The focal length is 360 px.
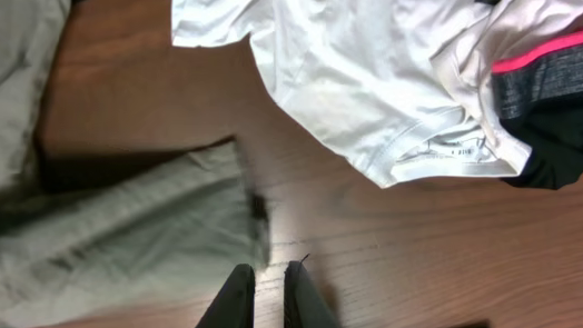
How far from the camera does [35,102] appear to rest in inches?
12.52

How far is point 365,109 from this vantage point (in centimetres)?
33.7

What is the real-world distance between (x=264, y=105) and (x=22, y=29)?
22.9cm

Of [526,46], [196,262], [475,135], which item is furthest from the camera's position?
[196,262]

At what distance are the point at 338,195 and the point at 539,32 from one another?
0.704ft

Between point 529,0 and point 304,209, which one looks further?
point 304,209

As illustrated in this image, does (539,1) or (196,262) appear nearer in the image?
(539,1)

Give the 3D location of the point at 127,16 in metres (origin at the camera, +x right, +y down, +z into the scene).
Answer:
(-0.154, -0.139, 0.326)

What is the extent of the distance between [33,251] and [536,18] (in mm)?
483

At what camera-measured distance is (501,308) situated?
41.2 cm

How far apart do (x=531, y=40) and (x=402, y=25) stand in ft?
0.319

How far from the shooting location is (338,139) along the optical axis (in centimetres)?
34.8

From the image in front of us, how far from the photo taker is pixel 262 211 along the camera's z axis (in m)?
0.378

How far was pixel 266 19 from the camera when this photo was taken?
0.319 metres

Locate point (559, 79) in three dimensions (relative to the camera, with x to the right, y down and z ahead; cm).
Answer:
(20.5, -6.5, 28.6)

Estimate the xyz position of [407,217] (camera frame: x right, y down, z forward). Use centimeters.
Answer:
(12.0, 5.5, 38.3)

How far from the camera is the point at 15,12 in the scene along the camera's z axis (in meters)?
0.302

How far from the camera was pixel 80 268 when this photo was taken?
0.341m

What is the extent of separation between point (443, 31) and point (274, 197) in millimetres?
218

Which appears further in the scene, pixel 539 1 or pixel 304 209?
pixel 304 209

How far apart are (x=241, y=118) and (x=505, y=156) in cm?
23.7

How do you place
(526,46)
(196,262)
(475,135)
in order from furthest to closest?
1. (196,262)
2. (475,135)
3. (526,46)

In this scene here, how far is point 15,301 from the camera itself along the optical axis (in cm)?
33.6
